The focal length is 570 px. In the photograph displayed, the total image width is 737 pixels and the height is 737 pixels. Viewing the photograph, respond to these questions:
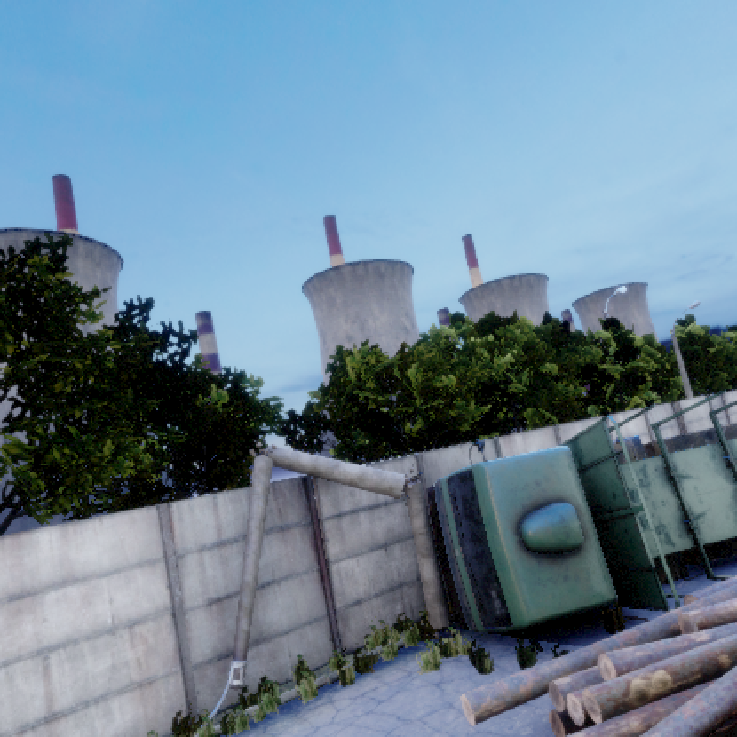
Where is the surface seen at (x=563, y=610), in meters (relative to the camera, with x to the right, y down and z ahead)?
(3.24, 4.01, 9.07)

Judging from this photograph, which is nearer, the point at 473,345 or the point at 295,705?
the point at 295,705

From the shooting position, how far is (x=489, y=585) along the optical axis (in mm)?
10254

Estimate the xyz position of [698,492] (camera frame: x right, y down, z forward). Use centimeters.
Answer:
(725, 276, 1191)

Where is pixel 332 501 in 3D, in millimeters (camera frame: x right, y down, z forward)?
(-711, 2855, 11994)

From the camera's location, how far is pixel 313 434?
17.7 meters

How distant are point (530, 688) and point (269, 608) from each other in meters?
5.85

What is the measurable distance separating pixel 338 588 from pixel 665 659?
6.97m

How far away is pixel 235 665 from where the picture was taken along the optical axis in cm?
982

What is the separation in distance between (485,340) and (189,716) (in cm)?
1437

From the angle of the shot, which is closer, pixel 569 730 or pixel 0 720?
pixel 569 730

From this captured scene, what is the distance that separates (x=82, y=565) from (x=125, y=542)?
0.70m

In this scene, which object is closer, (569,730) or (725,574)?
(569,730)

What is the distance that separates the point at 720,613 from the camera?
6.85 m

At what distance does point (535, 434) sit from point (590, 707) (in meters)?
11.1

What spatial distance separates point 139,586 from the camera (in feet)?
32.3

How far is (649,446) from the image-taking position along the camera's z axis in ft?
42.3

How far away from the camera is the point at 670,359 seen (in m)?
43.4

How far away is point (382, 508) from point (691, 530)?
261 inches

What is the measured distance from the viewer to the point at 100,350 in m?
11.4

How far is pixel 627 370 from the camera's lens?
81.1 ft

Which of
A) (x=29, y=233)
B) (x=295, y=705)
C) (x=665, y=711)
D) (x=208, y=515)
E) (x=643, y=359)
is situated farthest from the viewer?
(x=29, y=233)

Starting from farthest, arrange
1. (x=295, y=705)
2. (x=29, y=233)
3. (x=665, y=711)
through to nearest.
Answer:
(x=29, y=233)
(x=295, y=705)
(x=665, y=711)
